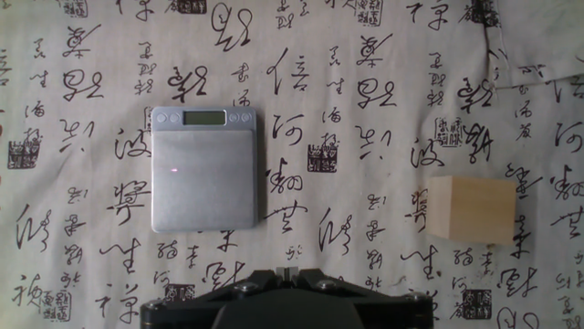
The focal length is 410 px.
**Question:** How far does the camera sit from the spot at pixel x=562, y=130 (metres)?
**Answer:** 0.440

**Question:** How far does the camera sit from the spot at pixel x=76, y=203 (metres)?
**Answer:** 0.412

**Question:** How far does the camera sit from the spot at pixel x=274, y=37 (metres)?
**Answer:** 0.433

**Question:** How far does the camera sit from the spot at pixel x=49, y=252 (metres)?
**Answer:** 0.408

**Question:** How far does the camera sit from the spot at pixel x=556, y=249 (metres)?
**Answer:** 0.432

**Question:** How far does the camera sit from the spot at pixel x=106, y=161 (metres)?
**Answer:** 0.417

